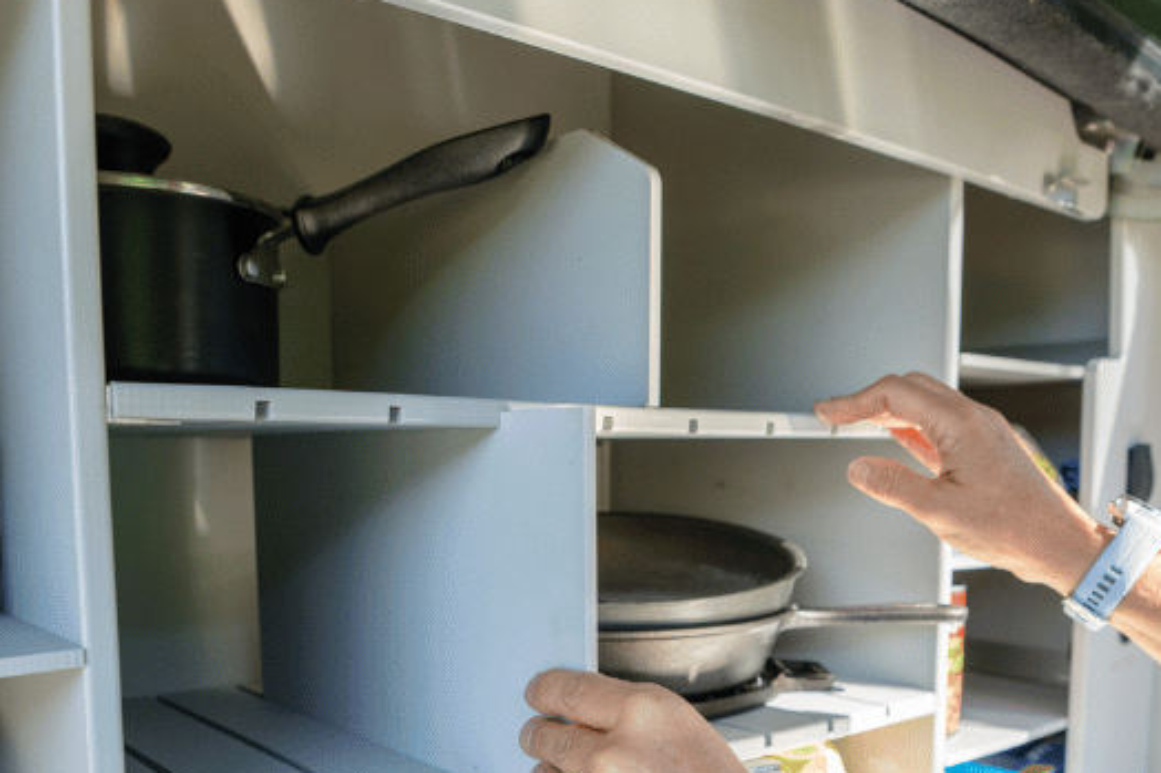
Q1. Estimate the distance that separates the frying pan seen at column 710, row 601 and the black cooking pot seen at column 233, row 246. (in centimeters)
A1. 37.6 cm.

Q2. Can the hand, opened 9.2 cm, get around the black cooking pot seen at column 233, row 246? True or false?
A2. False.

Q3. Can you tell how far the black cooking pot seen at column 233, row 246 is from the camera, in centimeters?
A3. 69.4 cm.

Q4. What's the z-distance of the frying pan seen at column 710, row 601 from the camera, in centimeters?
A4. 87.5 cm.

